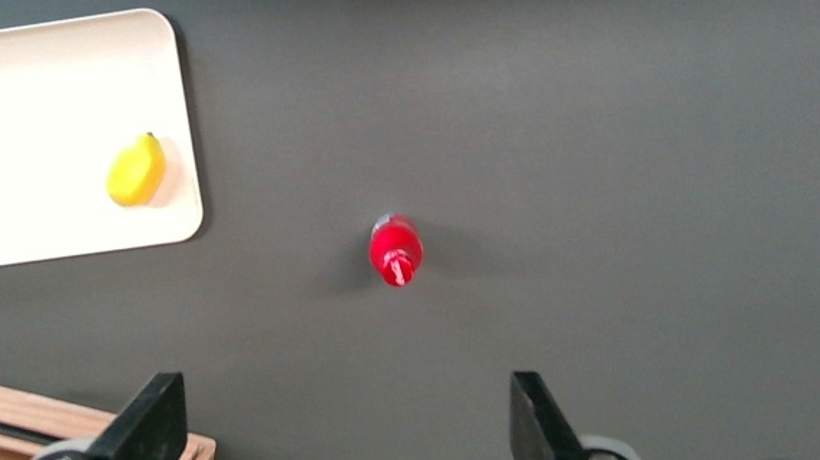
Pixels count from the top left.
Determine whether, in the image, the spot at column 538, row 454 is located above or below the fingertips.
below

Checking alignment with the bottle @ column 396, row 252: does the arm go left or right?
right

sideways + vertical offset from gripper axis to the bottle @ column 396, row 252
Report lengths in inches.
1.1 inches to the right, 2.0 inches down

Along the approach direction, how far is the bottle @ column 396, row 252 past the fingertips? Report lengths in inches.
14.6 inches

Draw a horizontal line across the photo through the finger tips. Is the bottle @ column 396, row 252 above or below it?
above

